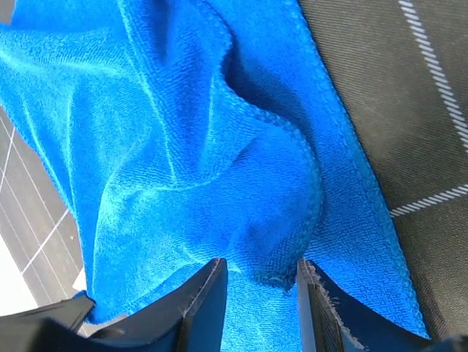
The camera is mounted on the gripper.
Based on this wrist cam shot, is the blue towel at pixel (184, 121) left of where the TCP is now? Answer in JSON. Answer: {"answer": true}
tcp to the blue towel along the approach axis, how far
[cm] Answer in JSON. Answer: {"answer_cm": 5.0}
